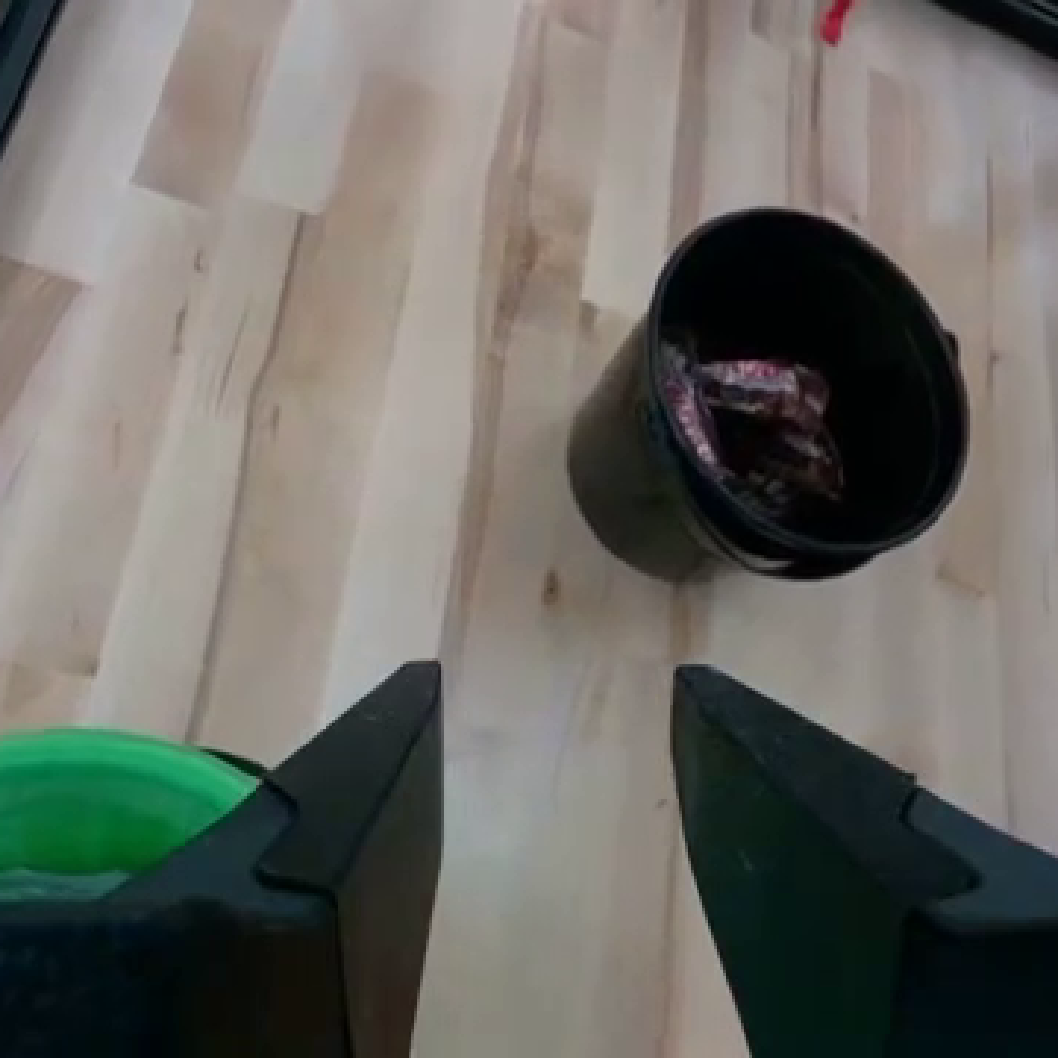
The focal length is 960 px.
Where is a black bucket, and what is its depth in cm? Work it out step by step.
Location: (777, 283)
Opposite edges: (632, 332), (936, 516)
Size in the image = sqrt((936 - 632)^2 + (516 - 332)^2) = 355 px
True size ≈ 14.1 cm
Distance = focal length * true size / size in the image = 960 * 14.1 / 355 = 38.1 cm
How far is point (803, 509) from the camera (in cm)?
40.8
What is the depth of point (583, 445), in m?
0.430
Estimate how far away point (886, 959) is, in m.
0.062
